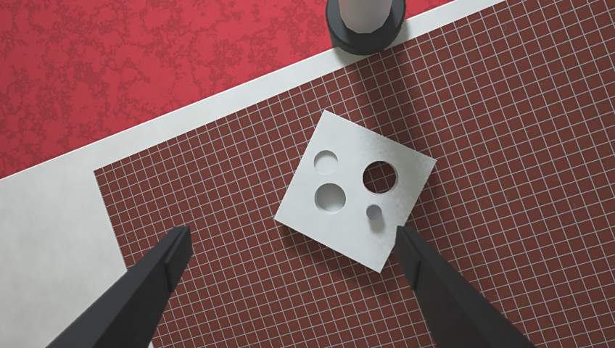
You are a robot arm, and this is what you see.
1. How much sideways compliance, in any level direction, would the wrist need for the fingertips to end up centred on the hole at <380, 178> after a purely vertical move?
4.9 centimeters.
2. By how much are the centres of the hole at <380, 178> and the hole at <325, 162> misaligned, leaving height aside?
6.3 centimeters.
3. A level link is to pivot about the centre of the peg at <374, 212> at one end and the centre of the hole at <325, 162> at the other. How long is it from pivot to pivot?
7.6 centimeters.
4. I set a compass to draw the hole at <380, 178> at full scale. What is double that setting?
3.9 centimeters.
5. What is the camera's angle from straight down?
9°.
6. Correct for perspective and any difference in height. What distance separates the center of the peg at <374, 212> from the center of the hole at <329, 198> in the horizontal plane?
5.0 centimeters.
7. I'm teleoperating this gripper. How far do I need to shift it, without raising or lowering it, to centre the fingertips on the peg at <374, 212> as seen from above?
4.5 centimeters.
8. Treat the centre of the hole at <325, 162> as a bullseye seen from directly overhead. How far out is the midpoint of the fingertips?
3.5 centimeters.
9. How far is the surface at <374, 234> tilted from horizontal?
0°.
